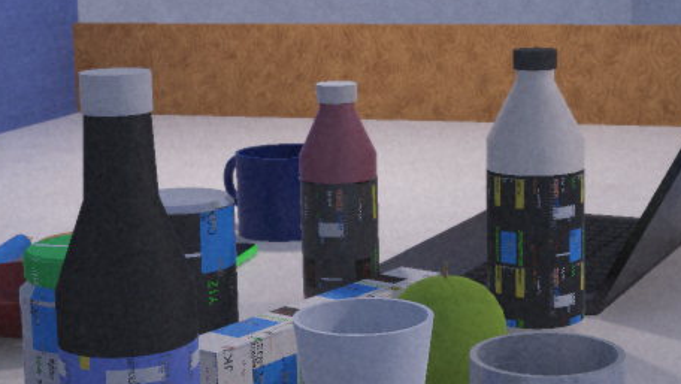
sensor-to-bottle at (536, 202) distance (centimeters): 97
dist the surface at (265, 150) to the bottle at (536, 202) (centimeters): 49
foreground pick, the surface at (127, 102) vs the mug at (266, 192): surface at (127, 102)
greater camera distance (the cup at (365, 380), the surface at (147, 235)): cup at (365, 380)
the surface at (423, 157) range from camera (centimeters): 179
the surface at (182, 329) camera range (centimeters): 62
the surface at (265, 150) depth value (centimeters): 141
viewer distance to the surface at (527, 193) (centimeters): 97
